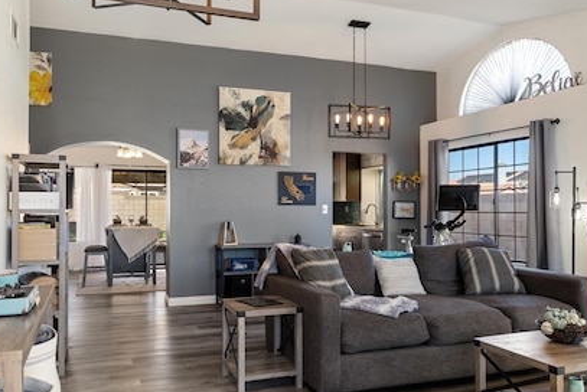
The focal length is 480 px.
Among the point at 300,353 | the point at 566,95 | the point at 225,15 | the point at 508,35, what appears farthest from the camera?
the point at 508,35

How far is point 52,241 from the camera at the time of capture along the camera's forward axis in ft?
11.6

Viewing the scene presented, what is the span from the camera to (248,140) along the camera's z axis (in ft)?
21.5

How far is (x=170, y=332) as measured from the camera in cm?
471

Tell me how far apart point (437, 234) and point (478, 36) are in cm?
279

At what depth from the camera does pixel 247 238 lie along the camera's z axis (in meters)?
6.53

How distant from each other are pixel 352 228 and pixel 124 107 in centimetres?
443

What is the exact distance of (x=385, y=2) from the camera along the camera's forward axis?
18.3 ft

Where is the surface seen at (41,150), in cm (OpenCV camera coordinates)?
(-310, -56, 562)

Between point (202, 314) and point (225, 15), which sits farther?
point (202, 314)

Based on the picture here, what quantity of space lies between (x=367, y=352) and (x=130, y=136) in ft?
13.9

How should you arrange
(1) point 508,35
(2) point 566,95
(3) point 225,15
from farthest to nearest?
1. (1) point 508,35
2. (2) point 566,95
3. (3) point 225,15

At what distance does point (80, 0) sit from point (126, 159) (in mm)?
5088

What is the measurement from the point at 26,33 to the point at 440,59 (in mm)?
5658

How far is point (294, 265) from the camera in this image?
3718mm

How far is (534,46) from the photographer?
6259 millimetres

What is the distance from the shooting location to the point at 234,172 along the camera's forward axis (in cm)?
648

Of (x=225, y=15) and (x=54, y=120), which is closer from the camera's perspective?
(x=225, y=15)

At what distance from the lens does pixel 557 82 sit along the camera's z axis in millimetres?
5848

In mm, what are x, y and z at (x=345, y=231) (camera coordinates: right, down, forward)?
(894, 632, 8487)

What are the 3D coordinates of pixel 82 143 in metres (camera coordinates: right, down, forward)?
(-2.63, -0.65, 5.75)

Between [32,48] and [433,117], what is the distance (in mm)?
5824

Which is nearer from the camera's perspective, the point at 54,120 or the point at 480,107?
the point at 54,120
